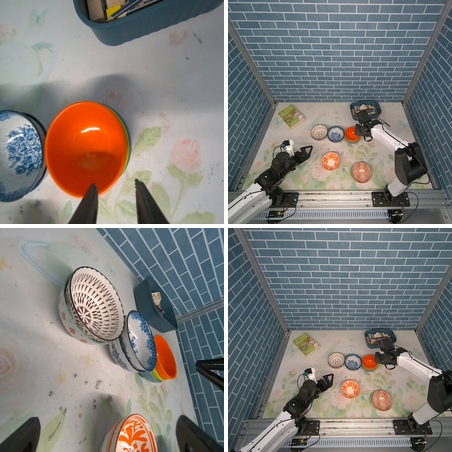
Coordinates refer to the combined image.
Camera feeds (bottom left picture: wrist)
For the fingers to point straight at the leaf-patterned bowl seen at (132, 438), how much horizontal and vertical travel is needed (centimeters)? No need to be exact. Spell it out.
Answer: right: five centimetres, down: seventeen centimetres
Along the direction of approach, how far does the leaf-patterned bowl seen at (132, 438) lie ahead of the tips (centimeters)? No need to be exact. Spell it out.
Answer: nine centimetres
